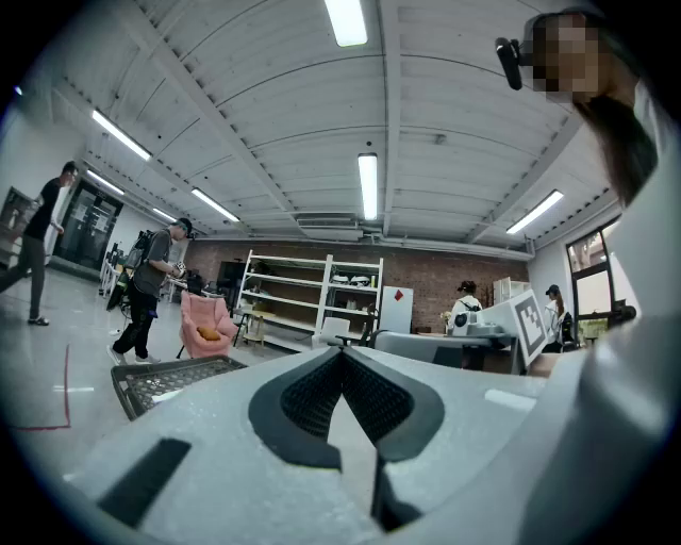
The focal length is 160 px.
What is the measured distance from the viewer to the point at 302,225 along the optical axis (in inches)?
132.32

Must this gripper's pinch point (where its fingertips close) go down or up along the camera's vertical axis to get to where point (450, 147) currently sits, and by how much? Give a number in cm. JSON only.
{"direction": "up", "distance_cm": 146.7}

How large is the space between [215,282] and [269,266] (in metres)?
1.846

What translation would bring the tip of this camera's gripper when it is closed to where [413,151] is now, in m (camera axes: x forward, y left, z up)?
(1.501, -0.876, 1.477)

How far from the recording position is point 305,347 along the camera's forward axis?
114.64 inches

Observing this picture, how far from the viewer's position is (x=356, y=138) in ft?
5.175

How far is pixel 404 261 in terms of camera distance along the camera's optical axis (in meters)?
3.482

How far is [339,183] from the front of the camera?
2404mm

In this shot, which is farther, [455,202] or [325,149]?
[455,202]

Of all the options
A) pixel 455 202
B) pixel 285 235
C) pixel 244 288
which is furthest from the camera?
pixel 285 235

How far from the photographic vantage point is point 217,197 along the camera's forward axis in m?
2.971

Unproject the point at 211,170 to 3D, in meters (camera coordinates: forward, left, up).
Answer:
(2.145, 2.313, 1.744)

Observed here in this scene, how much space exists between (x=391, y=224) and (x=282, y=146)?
100.53 inches

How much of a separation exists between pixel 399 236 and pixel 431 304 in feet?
5.647

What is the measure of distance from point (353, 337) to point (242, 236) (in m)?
4.524

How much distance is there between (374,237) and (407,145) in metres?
2.040

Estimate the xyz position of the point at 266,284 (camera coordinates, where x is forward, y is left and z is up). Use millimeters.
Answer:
(3895, 1901, -423)

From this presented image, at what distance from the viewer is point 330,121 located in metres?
1.393

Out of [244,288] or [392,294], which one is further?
[244,288]

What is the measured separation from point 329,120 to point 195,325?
2683 millimetres

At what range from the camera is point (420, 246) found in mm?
3266

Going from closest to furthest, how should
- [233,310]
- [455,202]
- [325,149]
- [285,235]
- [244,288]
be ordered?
[325,149] → [455,202] → [233,310] → [244,288] → [285,235]

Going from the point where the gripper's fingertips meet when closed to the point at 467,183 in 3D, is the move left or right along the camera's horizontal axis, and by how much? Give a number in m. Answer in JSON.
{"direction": "right", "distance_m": 1.842}

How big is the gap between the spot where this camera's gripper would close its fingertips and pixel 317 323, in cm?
290.2

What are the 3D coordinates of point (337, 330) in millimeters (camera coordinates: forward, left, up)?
(2679, 51, -1080)

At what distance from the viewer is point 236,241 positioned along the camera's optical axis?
15.397 feet

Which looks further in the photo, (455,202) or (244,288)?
(244,288)
